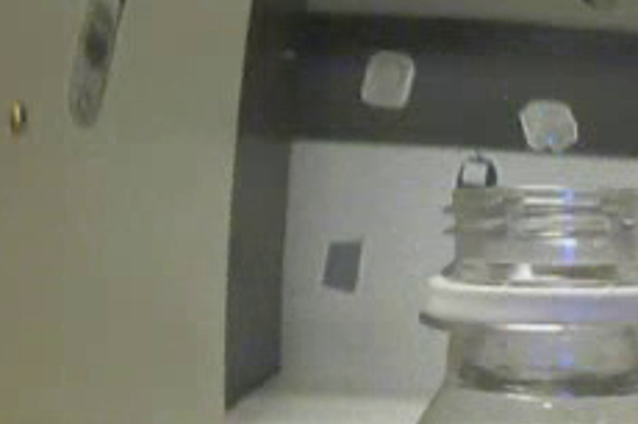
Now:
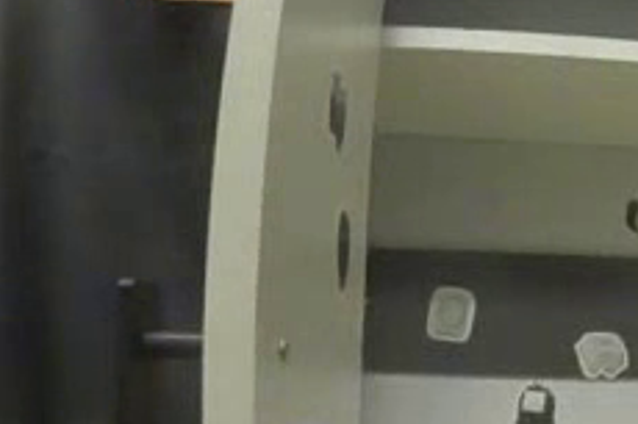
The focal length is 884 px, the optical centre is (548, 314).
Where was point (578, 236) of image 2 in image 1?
[527, 6]
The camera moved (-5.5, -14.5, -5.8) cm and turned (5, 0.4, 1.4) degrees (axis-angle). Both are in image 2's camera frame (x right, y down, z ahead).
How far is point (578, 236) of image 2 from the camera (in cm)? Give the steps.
Same point in image 1: (527, 6)
Lens distortion: too large to triangulate
Depth by eye ~ 76.0 cm
